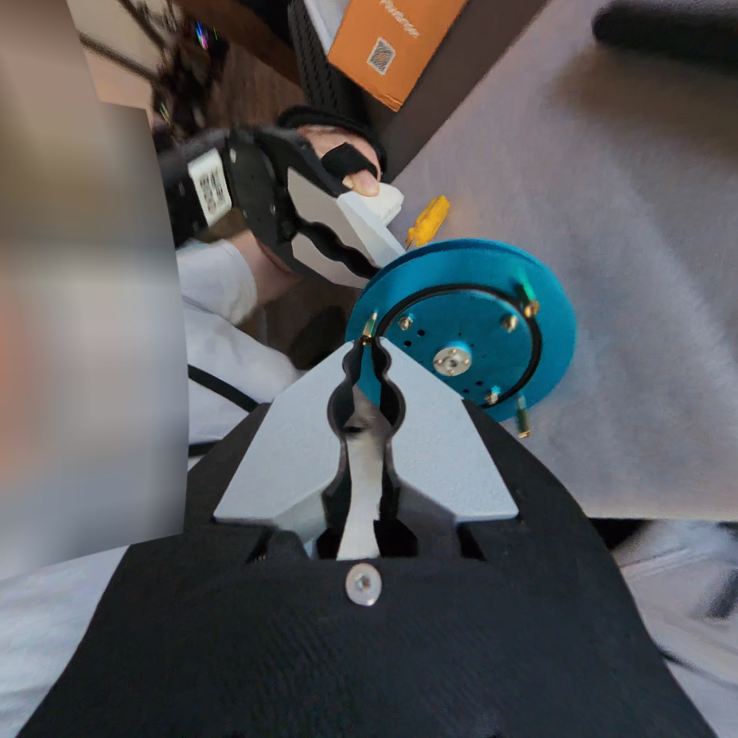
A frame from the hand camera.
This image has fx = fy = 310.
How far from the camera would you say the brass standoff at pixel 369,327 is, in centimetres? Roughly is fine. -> 16 cm
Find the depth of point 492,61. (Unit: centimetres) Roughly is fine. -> 24 cm
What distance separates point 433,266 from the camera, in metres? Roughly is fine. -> 0.14 m
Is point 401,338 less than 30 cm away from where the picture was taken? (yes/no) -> yes
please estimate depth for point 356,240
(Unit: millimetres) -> 181 mm
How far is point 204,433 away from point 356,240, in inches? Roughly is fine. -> 10 in
